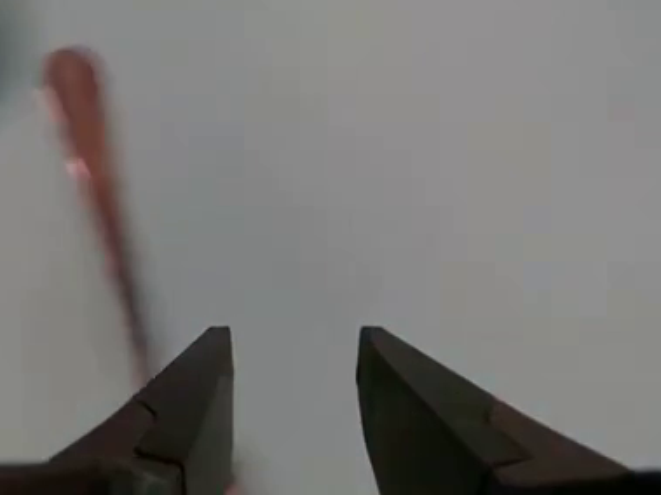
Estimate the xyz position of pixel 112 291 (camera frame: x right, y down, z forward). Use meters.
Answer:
(-0.070, 0.014, 0.174)

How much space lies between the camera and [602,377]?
194mm

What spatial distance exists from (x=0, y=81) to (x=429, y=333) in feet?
0.514

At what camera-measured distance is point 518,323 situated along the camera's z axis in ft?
0.622

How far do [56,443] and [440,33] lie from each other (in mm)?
179

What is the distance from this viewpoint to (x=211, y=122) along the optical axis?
0.174m

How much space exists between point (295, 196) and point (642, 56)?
111 mm

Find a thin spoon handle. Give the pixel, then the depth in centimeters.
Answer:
[105, 199], 17.1 centimeters

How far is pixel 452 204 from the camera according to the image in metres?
0.184

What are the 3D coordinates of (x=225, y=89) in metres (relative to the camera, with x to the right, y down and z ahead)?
(-0.032, -0.048, 0.173)

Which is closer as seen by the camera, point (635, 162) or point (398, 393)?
point (398, 393)

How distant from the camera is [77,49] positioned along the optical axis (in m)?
0.167

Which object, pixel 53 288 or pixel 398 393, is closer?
pixel 398 393

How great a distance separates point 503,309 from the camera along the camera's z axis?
0.189 metres

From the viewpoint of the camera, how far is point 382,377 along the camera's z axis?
0.094 metres

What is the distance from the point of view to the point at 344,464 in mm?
187

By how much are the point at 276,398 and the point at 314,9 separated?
4.79 inches

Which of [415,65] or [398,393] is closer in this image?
[398,393]
